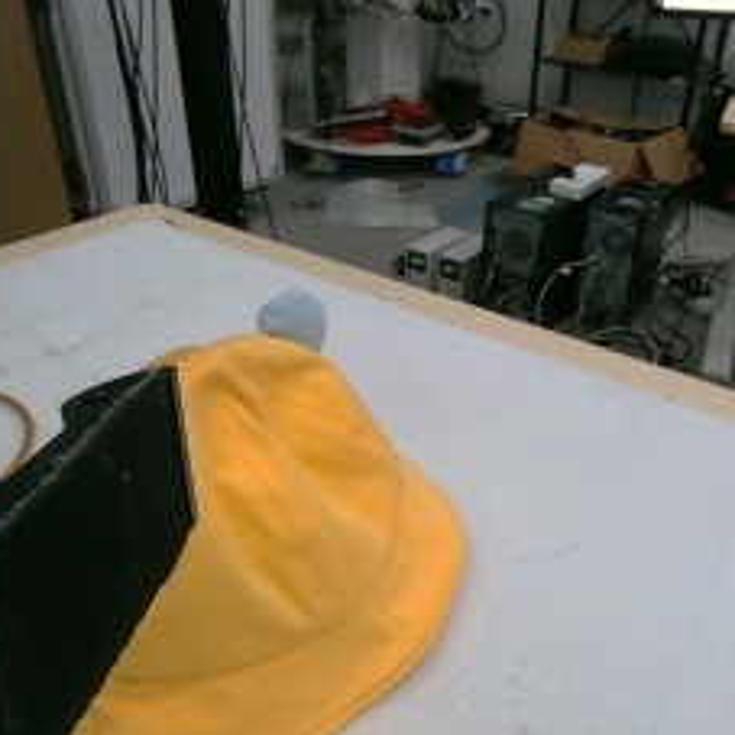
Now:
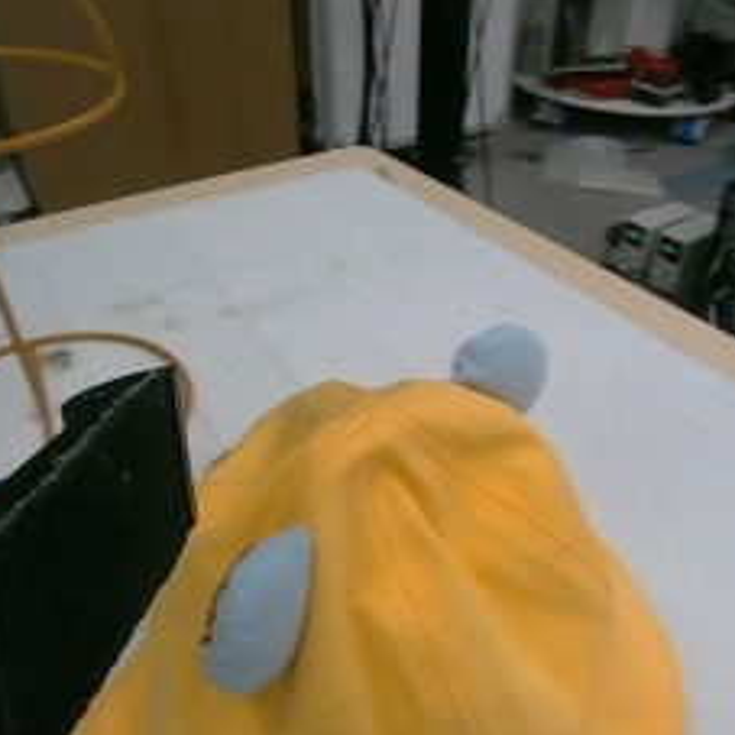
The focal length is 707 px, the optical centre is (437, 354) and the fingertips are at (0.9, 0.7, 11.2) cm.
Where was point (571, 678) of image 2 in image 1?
[378, 515]
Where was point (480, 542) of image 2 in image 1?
[297, 435]
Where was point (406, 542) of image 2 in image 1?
[243, 435]
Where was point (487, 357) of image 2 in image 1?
[281, 312]
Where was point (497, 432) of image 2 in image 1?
[296, 359]
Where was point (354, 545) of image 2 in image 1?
[207, 442]
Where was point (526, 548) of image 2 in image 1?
[329, 433]
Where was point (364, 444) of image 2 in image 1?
[203, 371]
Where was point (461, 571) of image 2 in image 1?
[286, 453]
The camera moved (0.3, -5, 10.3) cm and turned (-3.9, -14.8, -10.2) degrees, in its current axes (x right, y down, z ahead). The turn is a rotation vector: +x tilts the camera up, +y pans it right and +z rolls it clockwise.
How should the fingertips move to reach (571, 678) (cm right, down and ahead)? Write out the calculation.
Same point in image 1: (378, 515)
Lens distortion: small
Without the rotation = (378, 515) rotated by (3.9, 14.8, 10.2) degrees = (537, 469)
Parallax in y = 469 - 678 = -209 px
Pixels from centre = 469 - 354 = 115 px
Depth = (focal length * move down - pixels from centre * move ahead) / parallax = (707 * (-5) - 115 * 10.3) / (-209) = (-3535 - 1184.5) / (-209) = -4719.5 / (-209) = 22.6 cm
Right of the camera = (x - centre x) * depth / focal length = (571 - 437) * 22.6 / 707 = 4.3 cm
Down from the camera = (y - centre y) * depth / focal length = (678 - 354) * 22.6 / 707 = 10.4 cm
Offset = (right, down, depth) - fingertips = (4.3, 10.4, 22.6) - (0.9, 0.7, 11.2) = (3.4, 9.7, 11.4) cm
If I closed now, would that point be between the fingertips? no
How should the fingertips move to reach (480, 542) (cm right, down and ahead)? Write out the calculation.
Same point in image 1: (297, 435)
Lens distortion: small
Without the rotation = (297, 435) rotated by (3.9, 14.8, 10.2) degrees = (473, 376)
Parallax in y = 376 - 542 = -166 px
Pixels from centre = 376 - 354 = 22 px
Depth = (focal length * move down - pixels from centre * move ahead) / parallax = (707 * (-5) - 22 * 10.3) / (-166) = (-3535 - 226.6) / (-166) = -3761.6 / (-166) = 22.7 cm
Right of the camera = (x - centre x) * depth / focal length = (480 - 437) * 22.7 / 707 = 1.4 cm
Down from the camera = (y - centre y) * depth / focal length = (542 - 354) * 22.7 / 707 = 6.0 cm
Offset = (right, down, depth) - fingertips = (1.4, 6.0, 22.7) - (0.9, 0.7, 11.2) = (0.5, 5.3, 11.5) cm
If I closed now, would that point be between the fingertips? no
